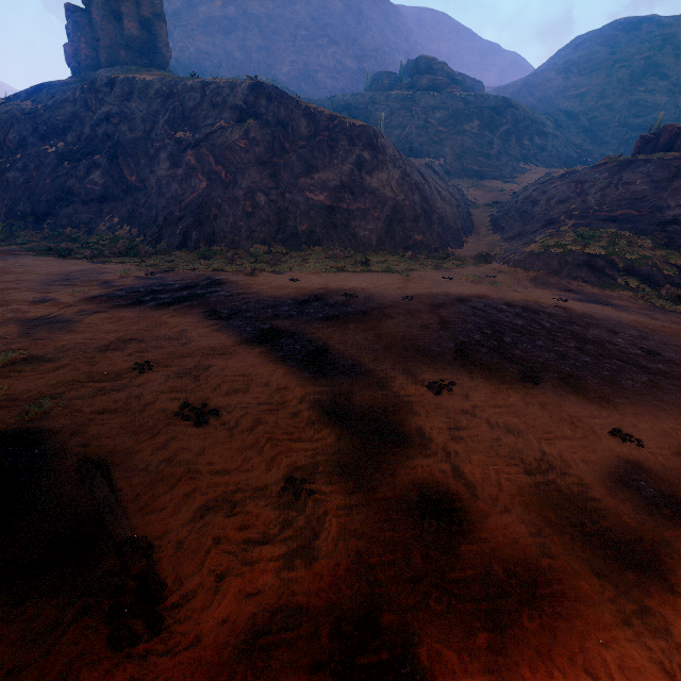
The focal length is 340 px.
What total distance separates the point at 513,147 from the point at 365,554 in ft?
205

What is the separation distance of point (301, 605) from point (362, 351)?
6.72 m

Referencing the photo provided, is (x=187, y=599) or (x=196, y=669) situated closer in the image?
(x=196, y=669)

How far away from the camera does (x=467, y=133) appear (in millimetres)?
51594

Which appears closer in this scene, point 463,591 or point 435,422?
point 463,591

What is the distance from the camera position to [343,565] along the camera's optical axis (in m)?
4.13

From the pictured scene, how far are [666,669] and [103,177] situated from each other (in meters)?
36.6

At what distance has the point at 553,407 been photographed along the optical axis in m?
7.59

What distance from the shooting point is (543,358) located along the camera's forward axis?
33.0ft

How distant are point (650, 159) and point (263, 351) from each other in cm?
3218

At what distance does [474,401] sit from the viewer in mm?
7656

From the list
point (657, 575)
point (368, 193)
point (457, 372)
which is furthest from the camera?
point (368, 193)

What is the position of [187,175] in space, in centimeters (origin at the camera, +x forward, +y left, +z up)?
(2588, 1160, 1257)

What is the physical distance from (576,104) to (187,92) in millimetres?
67454

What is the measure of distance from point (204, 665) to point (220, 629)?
295 millimetres

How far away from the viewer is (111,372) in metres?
8.06

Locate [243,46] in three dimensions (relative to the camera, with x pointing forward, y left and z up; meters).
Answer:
(72.94, 20.86, 63.02)

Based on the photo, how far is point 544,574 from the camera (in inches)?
164

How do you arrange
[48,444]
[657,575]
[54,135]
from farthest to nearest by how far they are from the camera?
[54,135] → [48,444] → [657,575]

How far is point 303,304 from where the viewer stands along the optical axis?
13641mm

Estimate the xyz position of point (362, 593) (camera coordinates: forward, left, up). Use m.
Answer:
(3.88, -0.25, -2.88)

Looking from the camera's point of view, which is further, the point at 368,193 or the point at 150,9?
the point at 150,9

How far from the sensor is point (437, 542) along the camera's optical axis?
4.50 metres
